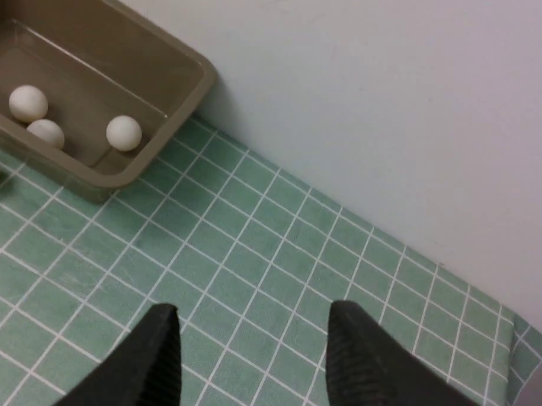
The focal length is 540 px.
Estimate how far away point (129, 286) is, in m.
0.553
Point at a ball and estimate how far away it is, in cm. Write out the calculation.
Position in the image: (27, 102)
Endpoints: (28, 85), (28, 122)
Span in the image = 122 - 85 = 37 px
True span ~ 4.1 cm
Distance from the camera = focal length * true span / span in the image = 540 * 4.1 / 37 = 59.8 cm
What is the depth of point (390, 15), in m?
0.507
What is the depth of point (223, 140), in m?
0.708
